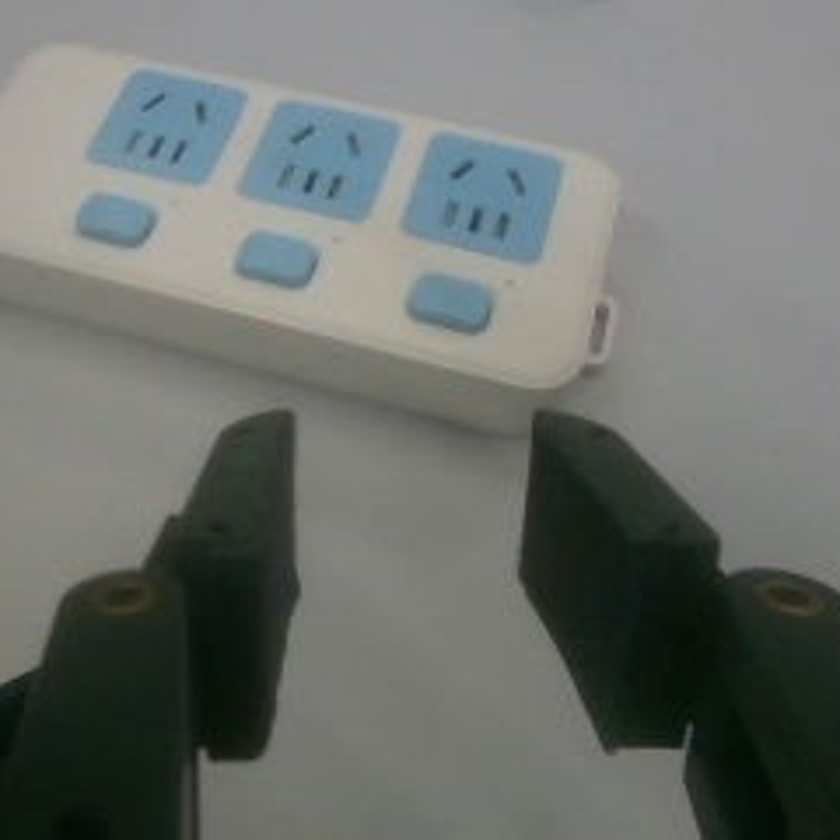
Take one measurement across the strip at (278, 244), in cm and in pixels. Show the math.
True size ≈ 7.4 cm
Opposite edges: (249, 363), (316, 95)
Apparent size = √((316 - 249)² + (363 - 95)²) = 276 px
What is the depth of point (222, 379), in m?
0.201
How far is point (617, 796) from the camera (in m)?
0.160
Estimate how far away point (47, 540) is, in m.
0.185
